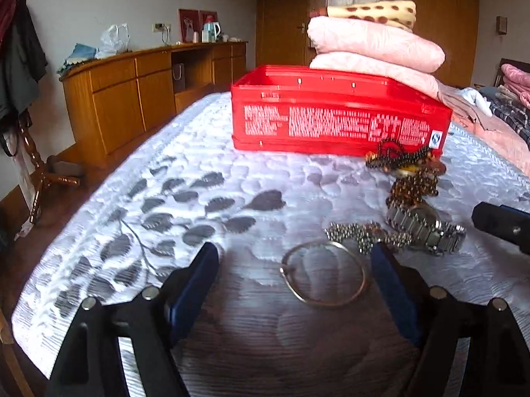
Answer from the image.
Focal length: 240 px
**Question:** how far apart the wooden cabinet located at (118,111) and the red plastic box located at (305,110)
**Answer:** The distance separating the wooden cabinet located at (118,111) and the red plastic box located at (305,110) is roughly 152.7 centimetres.

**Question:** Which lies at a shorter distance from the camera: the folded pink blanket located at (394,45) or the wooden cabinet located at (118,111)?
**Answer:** Comparing how far the folded pink blanket located at (394,45) and the wooden cabinet located at (118,111) are from the camera, the nearer is the folded pink blanket.

